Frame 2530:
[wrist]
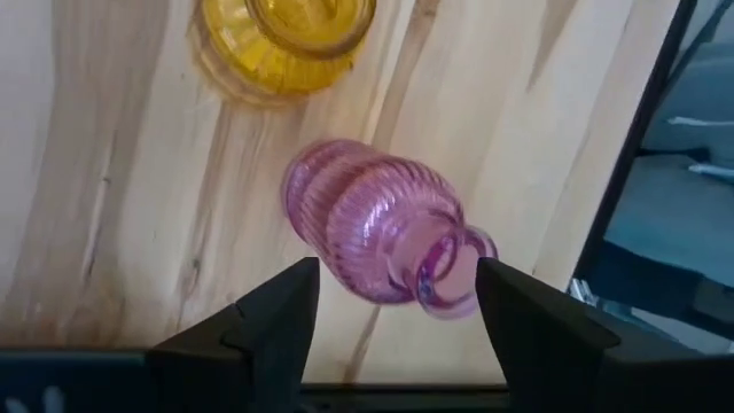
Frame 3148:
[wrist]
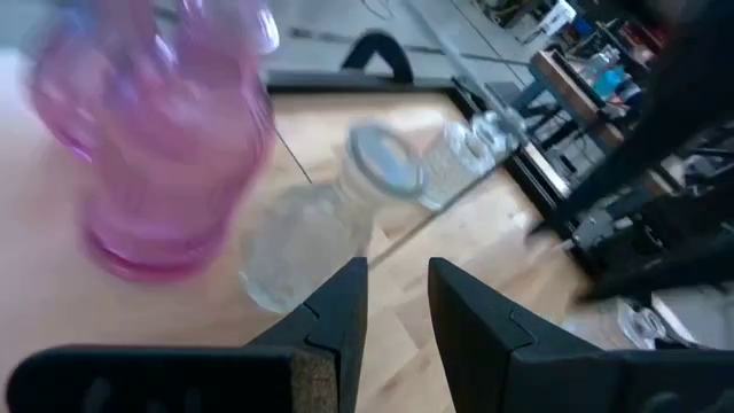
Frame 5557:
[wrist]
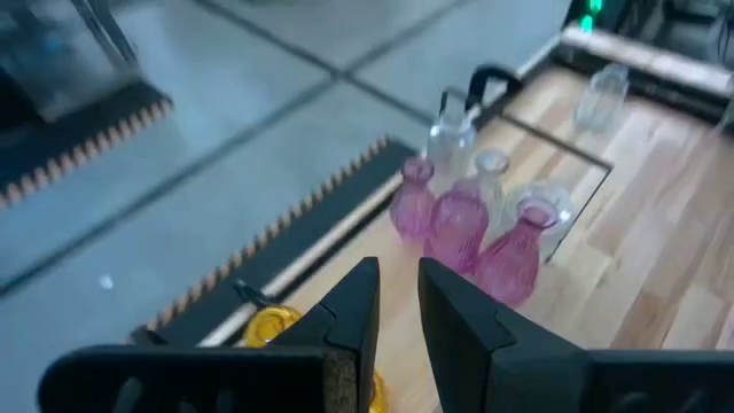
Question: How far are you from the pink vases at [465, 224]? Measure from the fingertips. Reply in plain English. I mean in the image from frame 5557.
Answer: Around 28.8 centimeters, I'd say.

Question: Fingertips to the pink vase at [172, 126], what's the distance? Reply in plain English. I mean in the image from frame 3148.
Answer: roughly 9.9 centimeters

